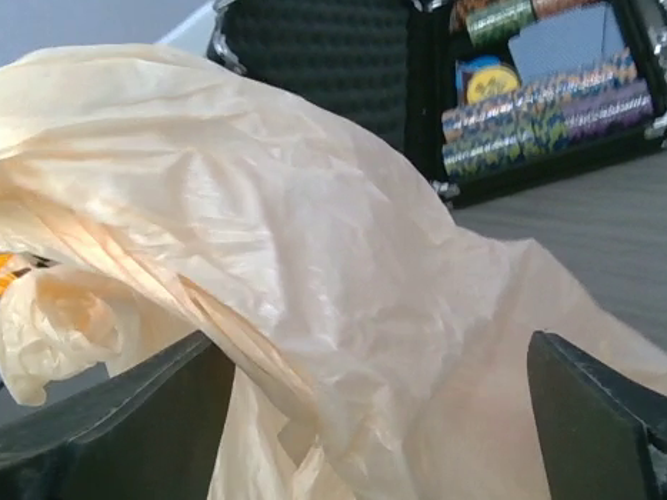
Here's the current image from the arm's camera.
> How far away does the point at [300, 186] sit from the point where this was shot?
16.1 centimetres
> I'd like the distance from the camera to the point at [364, 357].
14.4 centimetres
> How far back from the lens is the point at [442, 116]?
59.0 centimetres
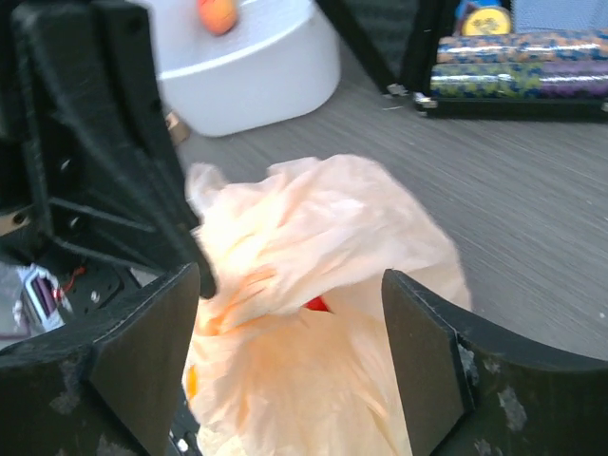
> How far away does the point at [174, 275] sit from the point where this was shot?
13.3 centimetres
> I'd like the distance from the camera to the point at [162, 284].
12.3 centimetres
> How far back from the lens is the point at [262, 236]?
17.0 centimetres
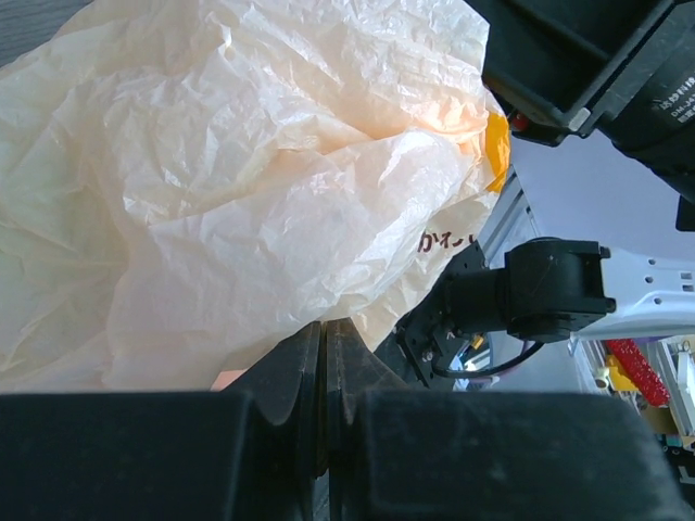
> How far away does the point at [310, 26] sit from the point where this was shot?
13.8 centimetres
> I'd like the distance from the camera to the point at [378, 26].
14.1 centimetres
> How far back from the lens is the point at [17, 337]?
16.4 centimetres
